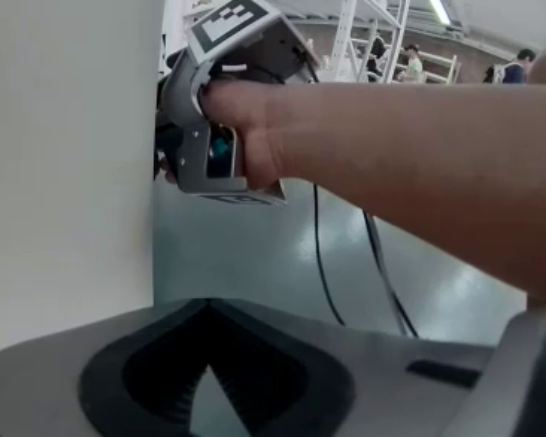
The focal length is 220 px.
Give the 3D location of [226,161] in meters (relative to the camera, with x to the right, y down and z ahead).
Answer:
(-0.032, -0.039, 0.151)

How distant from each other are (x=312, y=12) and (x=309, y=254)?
1656 millimetres

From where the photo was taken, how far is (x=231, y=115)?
0.14m

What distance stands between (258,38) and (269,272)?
1.089 feet

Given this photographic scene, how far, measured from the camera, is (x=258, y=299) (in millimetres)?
335

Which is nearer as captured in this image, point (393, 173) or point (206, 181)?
point (393, 173)

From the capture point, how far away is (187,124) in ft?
0.46

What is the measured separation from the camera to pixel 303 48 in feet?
0.47

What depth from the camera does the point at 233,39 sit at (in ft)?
0.38

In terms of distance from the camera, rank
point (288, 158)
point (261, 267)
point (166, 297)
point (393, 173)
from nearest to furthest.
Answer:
point (393, 173), point (288, 158), point (166, 297), point (261, 267)

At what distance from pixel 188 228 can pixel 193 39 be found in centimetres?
33.3

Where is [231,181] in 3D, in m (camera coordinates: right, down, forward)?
(-0.025, -0.023, 0.140)

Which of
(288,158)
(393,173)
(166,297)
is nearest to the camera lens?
(393,173)

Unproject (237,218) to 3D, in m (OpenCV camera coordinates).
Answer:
(-0.071, 0.001, 0.467)

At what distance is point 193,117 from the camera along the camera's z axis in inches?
5.31

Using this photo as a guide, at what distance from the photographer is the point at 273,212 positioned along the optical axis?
519 mm

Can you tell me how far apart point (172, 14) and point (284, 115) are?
2.71m

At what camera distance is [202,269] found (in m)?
0.34

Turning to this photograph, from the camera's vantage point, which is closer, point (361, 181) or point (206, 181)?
point (361, 181)

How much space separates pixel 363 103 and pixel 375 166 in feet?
0.11

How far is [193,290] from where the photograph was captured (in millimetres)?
309

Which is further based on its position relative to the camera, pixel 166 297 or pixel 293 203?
pixel 293 203

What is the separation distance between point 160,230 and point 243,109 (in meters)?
0.32
